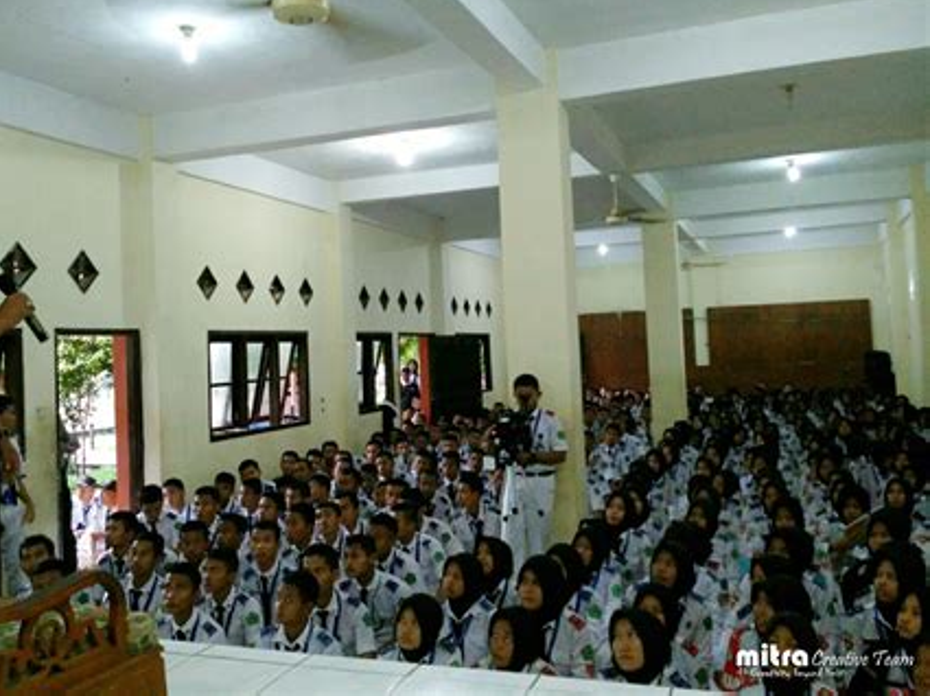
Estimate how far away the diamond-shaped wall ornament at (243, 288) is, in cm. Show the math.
Edges: (243, 270), (247, 302)
Actual span ~ 33.8 cm
Span in pixels = sqrt((247 - 243)**2 + (302 - 270)**2) = 32 px
Focal length ~ 860 px
Distance = focal length * actual span / span in pixels = 860 * 33.8 / 32 = 908.4 cm
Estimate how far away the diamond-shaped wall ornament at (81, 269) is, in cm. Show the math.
Edges: (81, 250), (85, 294)
Actual span ~ 36.7 cm
Span in pixels = sqrt((85 - 81)**2 + (294 - 250)**2) = 44 px
Distance = focal length * actual span / span in pixels = 860 * 36.7 / 44 = 717.3 cm
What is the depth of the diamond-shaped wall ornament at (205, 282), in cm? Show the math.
Edges: (206, 265), (207, 299)
Actual span ~ 33.2 cm
Span in pixels = sqrt((207 - 206)**2 + (299 - 265)**2) = 34 px
Distance = focal length * actual span / span in pixels = 860 * 33.2 / 34 = 839.8 cm
